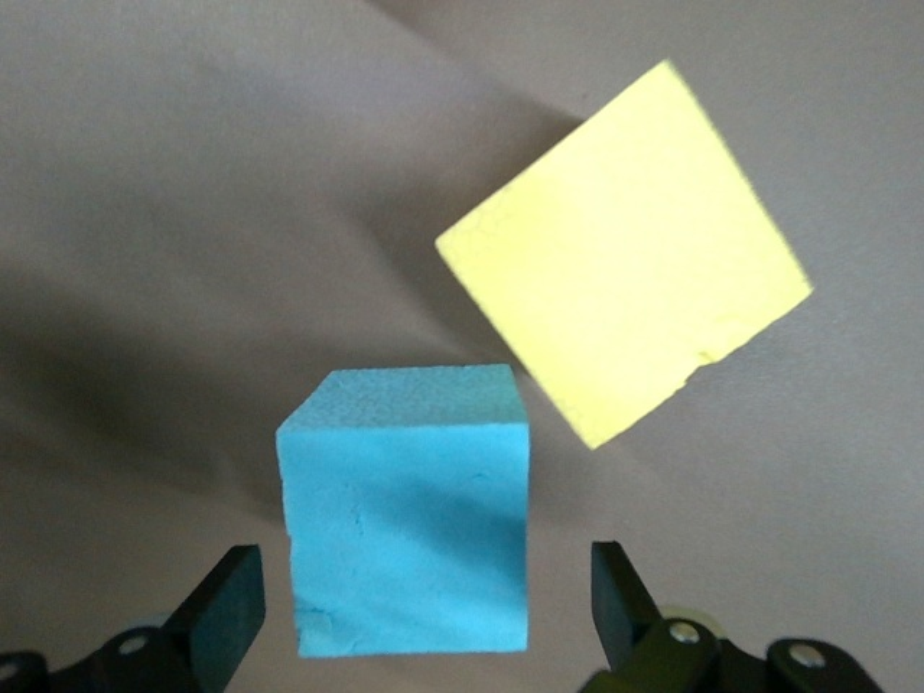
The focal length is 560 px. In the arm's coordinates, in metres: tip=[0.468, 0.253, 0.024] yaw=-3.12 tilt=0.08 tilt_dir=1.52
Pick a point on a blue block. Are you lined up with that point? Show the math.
Blue block: at (406, 461)
Where the gripper would land: (428, 552)
Gap right in the image ≈ -0.002 m
Gap up in the image ≈ 0.040 m
Image right, in the arm's axes = (cos(yaw), sin(yaw)) = (cos(-3.12), sin(-3.12)) = (-1.000, -0.022)
Image up, in the arm's axes = (-sin(yaw), cos(yaw)) = (0.022, -1.000)
Move = gap right × image right + gap up × image up = -0.002 × (-1.000, -0.022) + 0.040 × (0.022, -1.000) = (0.003, -0.040) m
Goal = tip + move = (0.468, 0.253) + (0.003, -0.040) = (0.471, 0.213) m
Length of the move = √(0.003² + (-0.040)²) = 0.040 m
Lined up (within 0.02 m)? 0.040 ≥ 0.02, so no
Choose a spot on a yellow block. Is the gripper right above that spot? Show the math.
Yellow block: at (630, 259)
Where the gripper would land: (428, 552)
Gap right in the image ≈ 0.046 m
Gap up in the image ≈ 0.086 m
Image right, in the arm's axes = (cos(yaw), sin(yaw)) = (cos(-3.12), sin(-3.12)) = (-1.000, -0.022)
Image up, in the arm's axes = (-sin(yaw), cos(yaw)) = (0.022, -1.000)
Move = gap right × image right + gap up × image up = 0.046 × (-1.000, -0.022) + 0.086 × (0.022, -1.000) = (-0.044, -0.087) m
Goal = tip + move = (0.468, 0.253) + (-0.044, -0.087) = (0.424, 0.166) m
Length of the move = √((-0.044)² + (-0.087)²) = 0.097 m
Lined up (within 0.02 m)? 0.097 ≥ 0.02, so no
